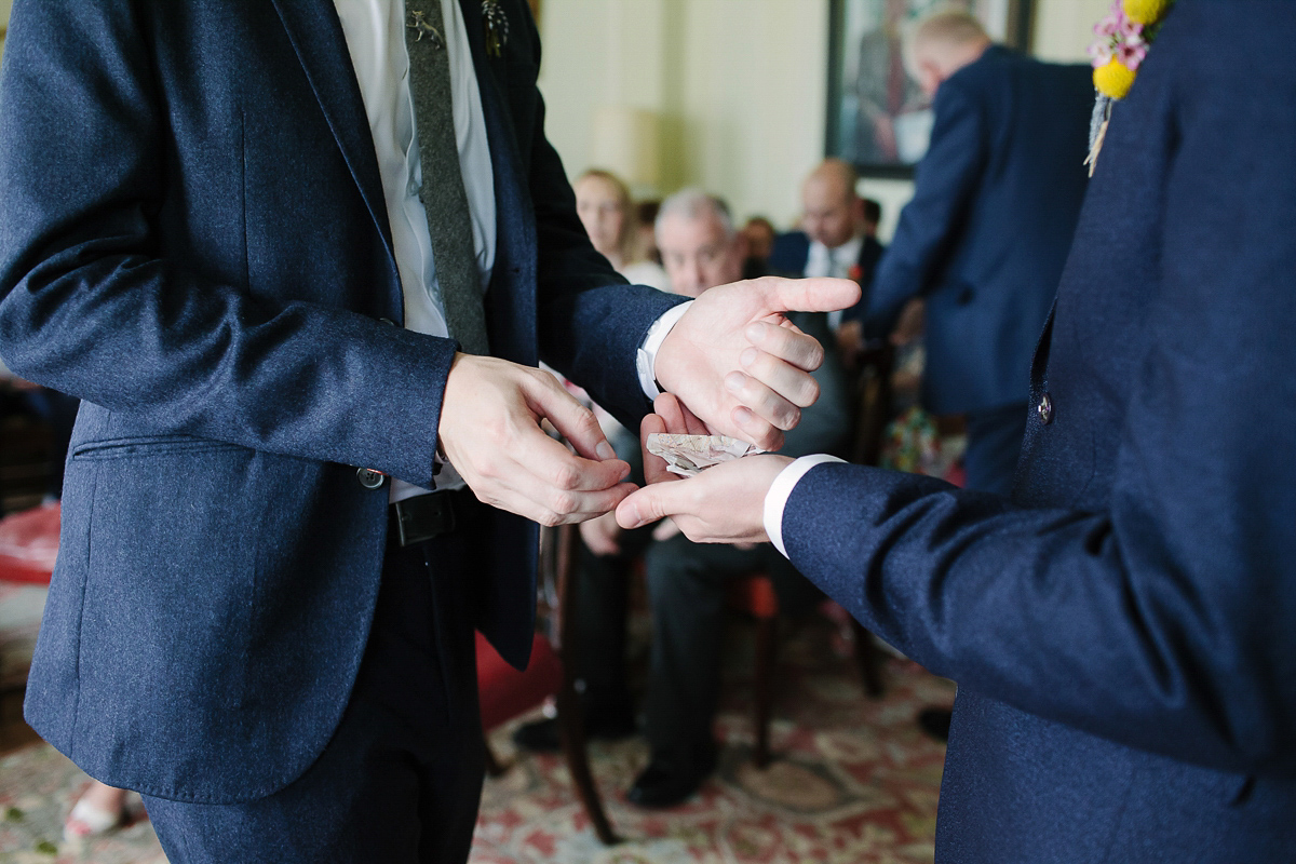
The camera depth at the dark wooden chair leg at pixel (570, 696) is 2.16m.
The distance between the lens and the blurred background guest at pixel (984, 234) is 2.42m.
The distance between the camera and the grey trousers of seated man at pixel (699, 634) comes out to 2.33m.
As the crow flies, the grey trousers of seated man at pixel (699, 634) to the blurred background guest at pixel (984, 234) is 0.96m.
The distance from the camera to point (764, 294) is 1.21m.
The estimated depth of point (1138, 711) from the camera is 0.98m.
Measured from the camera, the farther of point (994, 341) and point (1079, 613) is point (994, 341).
